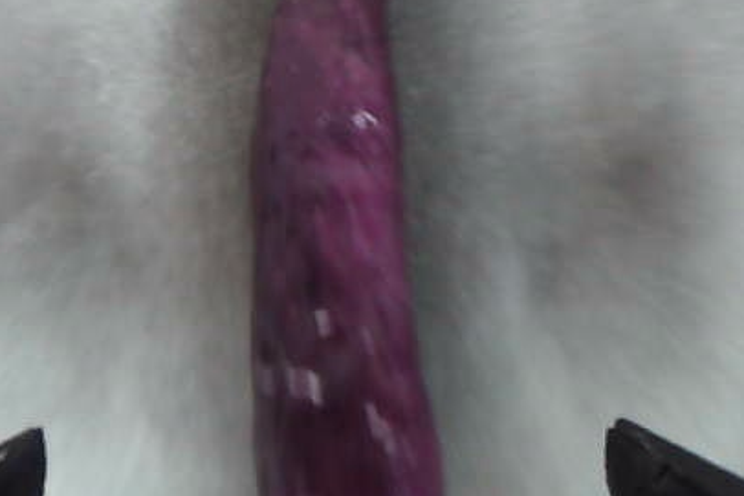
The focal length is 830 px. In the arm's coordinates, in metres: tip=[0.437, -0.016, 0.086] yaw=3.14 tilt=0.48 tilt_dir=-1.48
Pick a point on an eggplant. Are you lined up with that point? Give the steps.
Eggplant: at (334, 319)
Spot straight below the gripper: (339, 437)
Gap right in the image ~ -0.001 m
Gap up in the image ~ 0.024 m
Image right, in the arm's axes = (cos(yaw), sin(yaw)) = (cos(3.14), sin(3.14)) = (-1.000, 0.002)
Image up, in the arm's axes = (-sin(yaw), cos(yaw)) = (-0.002, -1.000)
Move = gap right * image right + gap up * image up = -0.001 * (-1.000, 0.002) + 0.024 * (-0.002, -1.000) = (0.001, -0.024) m
Target = tip + move = (0.437, -0.016) + (0.001, -0.024) = (0.438, -0.040) m
Distance to move = sqrt(0.001**2 + (-0.024)**2) = 0.024 m
Lined up (within 0.02 m)? 0.024 >= 0.02, so no
